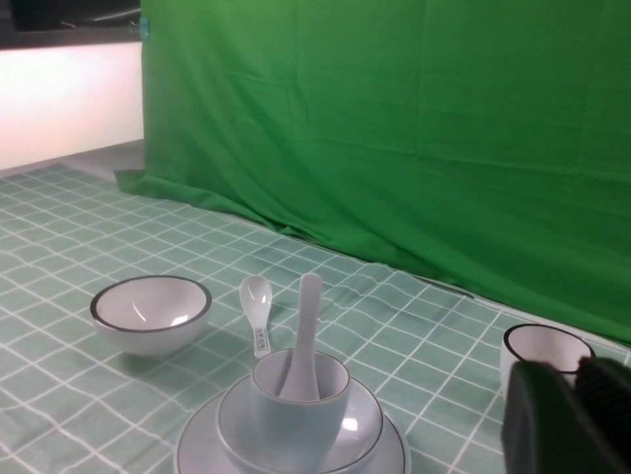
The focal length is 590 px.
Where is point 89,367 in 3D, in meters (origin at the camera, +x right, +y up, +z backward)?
(-0.213, -0.124, -0.576)

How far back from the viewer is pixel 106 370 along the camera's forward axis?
1.885ft

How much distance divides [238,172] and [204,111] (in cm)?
10.5

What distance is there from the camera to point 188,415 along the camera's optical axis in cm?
52.1

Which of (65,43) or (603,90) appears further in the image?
(65,43)

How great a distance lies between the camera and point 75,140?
205.2cm

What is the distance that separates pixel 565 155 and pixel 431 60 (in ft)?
0.615

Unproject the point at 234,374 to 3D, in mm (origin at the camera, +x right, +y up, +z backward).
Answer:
(-77, -132, -573)

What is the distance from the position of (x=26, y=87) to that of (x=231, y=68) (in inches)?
50.12

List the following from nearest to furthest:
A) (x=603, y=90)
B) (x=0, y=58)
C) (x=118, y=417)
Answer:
(x=118, y=417), (x=603, y=90), (x=0, y=58)

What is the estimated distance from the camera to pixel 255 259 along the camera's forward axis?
0.805m

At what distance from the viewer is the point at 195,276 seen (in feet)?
2.475

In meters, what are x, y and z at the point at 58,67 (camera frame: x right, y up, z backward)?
(-0.825, 0.545, -1.991)

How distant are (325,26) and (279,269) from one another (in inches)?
12.47

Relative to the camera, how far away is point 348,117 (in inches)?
30.94

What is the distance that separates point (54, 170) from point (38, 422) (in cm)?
68.2

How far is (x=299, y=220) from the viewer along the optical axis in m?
0.884

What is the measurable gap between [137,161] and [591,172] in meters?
0.835

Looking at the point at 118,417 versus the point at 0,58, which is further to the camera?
the point at 0,58

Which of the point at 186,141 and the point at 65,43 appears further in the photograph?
the point at 65,43

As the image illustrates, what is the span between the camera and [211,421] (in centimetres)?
49.1

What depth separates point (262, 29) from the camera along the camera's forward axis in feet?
2.729

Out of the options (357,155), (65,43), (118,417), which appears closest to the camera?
(118,417)
